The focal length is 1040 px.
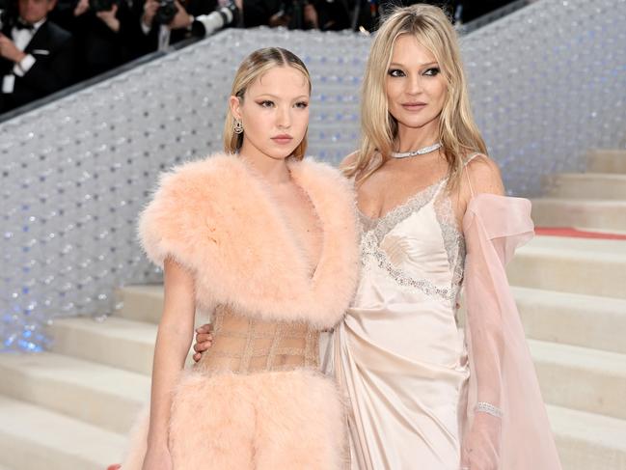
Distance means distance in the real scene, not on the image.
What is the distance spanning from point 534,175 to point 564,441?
331 centimetres

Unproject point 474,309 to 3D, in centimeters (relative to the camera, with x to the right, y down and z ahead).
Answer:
(40, 19, 260)

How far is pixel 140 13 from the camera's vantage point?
7078 millimetres

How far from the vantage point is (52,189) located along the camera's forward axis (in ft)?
19.7

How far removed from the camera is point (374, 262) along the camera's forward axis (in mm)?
2732

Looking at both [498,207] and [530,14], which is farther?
[530,14]

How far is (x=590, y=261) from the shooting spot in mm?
4773

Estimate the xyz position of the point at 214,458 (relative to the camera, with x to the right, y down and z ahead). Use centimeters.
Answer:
(-22, 51, 237)

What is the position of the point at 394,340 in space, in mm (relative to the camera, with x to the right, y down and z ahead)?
(208, 269, 2666)

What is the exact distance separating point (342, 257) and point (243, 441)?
520mm

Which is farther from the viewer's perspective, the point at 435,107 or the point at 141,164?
the point at 141,164

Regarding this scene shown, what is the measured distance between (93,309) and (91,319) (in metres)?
0.10

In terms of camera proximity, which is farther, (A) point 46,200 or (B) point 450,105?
(A) point 46,200

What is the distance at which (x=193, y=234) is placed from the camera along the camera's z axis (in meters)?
2.41

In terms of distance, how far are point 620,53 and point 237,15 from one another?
256 centimetres

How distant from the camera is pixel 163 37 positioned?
7031 millimetres

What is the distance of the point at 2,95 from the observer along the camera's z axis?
6738mm

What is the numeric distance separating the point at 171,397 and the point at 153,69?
13.5 feet

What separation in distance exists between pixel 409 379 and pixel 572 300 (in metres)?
2.17

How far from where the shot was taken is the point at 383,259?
107 inches

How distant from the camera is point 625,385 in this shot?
12.7 ft
